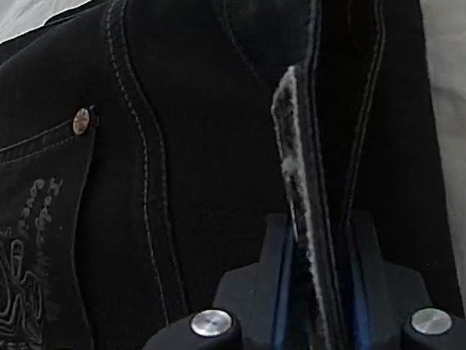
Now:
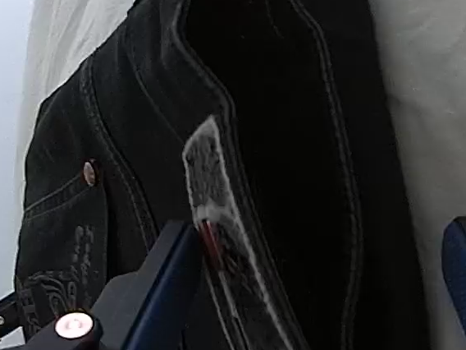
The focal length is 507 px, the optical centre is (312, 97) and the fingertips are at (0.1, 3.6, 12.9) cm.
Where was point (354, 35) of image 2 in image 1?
[415, 23]
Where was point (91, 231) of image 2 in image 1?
[57, 184]
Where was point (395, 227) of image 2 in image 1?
[435, 188]
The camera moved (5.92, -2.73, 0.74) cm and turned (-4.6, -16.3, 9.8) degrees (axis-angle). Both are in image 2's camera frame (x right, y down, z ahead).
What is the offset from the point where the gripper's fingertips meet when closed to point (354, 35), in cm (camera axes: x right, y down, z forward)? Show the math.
In image 1: (415, 23)
Lens distortion: small
Without the rotation = (415, 23) rotated by (4.6, 16.3, -9.8) degrees = (561, -61)
Shift in x = 561 - 354 = 207 px
Pixels from centre = 561 - 312 = 249 px
Depth = (focal length × move right - pixels from centre × move ahead) / shift = (507 × 5.92 - 249 × 0.74) / 207 = (3001.44 - 184.26) / 207 = 2817.18 / 207 = 13.6 cm
Right of the camera = (x - centre x) × depth / focal length = (354 - 312) × 13.6 / 507 = 1.1 cm
Down from the camera = (y - centre y) × depth / focal length = (35 - 97) × 13.6 / 507 = -1.7 cm
From the fingertips = (right, down, depth) - fingertips = (1.1, -1.7, 13.6) - (0.1, 3.6, 12.9) = (1.0, -5.3, 0.7) cm
Would closing now pinch that exact spot? no
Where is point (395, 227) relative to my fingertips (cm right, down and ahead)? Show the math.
In image 1: (435, 188)
Lens distortion: small
Without the rotation = (435, 188) rotated by (4.6, 16.3, -9.8) degrees = (614, 117)
Shift in x = 614 - 395 = 219 px
Pixels from centre = 614 - 312 = 302 px
Depth = (focal length × move right - pixels from centre × move ahead) / shift = (507 × 5.92 - 302 × 0.74) / 219 = (3001.44 - 223.48) / 219 = 2777.96 / 219 = 12.7 cm
Right of the camera ≈ 2.2 cm
Down from the camera ≈ 3.4 cm
From the fingertips = (right, down, depth) - fingertips = (2.2, 3.4, 12.7) - (0.1, 3.6, 12.9) = (2.1, -0.2, -0.2) cm
Would closing now pinch that exact spot? maybe
